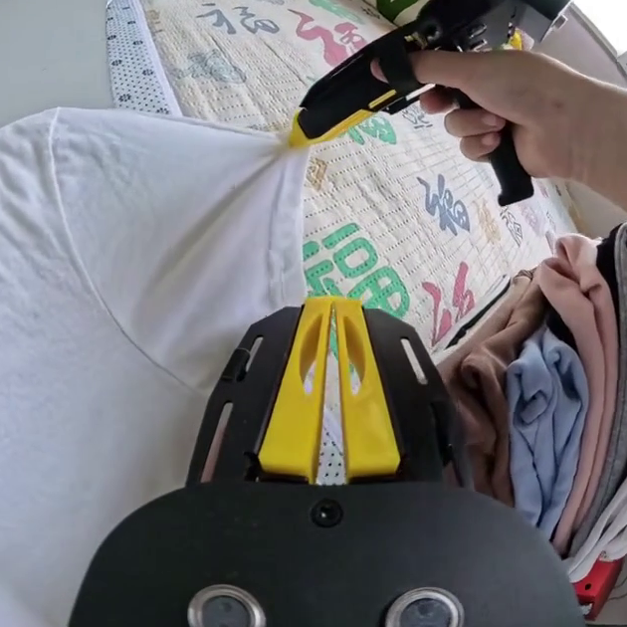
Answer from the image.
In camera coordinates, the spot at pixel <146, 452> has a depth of 4 inches.
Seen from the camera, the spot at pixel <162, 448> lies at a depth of 5 inches.
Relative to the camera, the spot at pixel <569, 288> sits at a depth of 6 inches.
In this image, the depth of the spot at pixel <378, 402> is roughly 3 inches.
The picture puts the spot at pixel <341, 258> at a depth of 8 inches.
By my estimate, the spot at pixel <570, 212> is 25 inches from the camera.
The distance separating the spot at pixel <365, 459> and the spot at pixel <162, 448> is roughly 4 inches.
